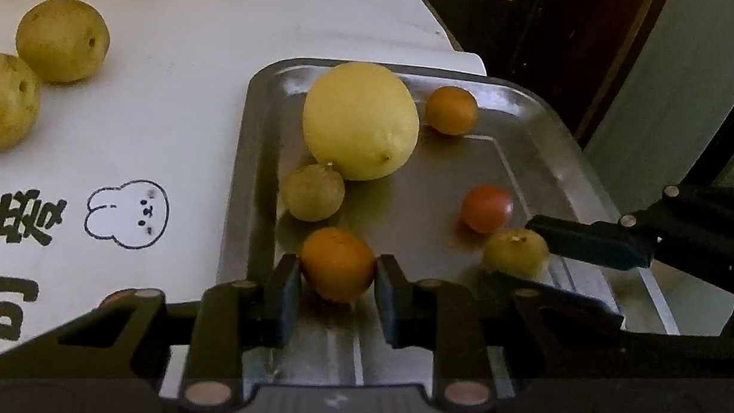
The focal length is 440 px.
Q: Would a person carrying the greenish round fruit at (313, 191) over to the red tomato at (486, 208) have to move it toward the right or the left side of the photo?
A: right
Q: Horizontally, relative to the metal tray at (263, 126), is the red tomato at (486, 208) left or right in the picture?
A: right
Q: The tan-green fruit at (516, 251) doesn't move. Which way, right or left, does the metal tray at (263, 126) need to travel in the image to reach it?
A: right
Q: Is the greenish round fruit at (313, 191) wider than 1.4 cm in width?
A: yep
Q: what move in the camera's directions, left/right, up/down and forward/back, gets the large yellow citrus at (361, 121) to where the orange fruit at (337, 264) is? Answer in cm.
A: 1.0 cm to the left; 5.3 cm down; 4.4 cm back
Q: The orange fruit at (337, 264) doesn't move. Which direction in the frame, up or down, does the metal tray at (263, 126) have to travel to reach it?
A: down
